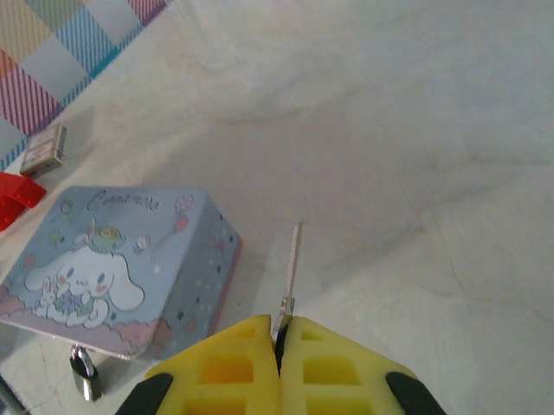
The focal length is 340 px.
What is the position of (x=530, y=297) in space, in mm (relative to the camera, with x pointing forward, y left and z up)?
(220, -168, -58)

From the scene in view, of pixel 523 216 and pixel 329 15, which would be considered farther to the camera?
pixel 329 15

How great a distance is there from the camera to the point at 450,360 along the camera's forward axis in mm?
216

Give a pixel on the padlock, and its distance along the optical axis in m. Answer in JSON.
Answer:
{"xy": [83, 370], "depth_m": 0.266}

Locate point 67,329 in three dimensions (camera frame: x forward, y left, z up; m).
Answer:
(0.237, 0.145, -0.085)

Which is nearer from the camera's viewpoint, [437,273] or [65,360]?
[437,273]

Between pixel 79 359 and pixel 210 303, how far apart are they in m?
0.113

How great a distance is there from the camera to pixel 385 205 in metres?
0.292

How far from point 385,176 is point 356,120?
8.2 cm

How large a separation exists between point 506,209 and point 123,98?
1.800ft

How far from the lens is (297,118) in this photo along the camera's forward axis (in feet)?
1.275

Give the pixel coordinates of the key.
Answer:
(293, 259)

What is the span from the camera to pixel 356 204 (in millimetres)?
302

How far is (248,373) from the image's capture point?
7.0 cm

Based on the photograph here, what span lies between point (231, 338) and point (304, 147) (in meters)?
0.302

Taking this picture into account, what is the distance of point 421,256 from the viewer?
0.258 m

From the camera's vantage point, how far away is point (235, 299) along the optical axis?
11.44 inches

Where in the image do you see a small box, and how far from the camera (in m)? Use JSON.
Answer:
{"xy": [45, 149], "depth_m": 0.507}

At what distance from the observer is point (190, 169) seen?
1.317 feet

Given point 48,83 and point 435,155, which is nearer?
point 435,155
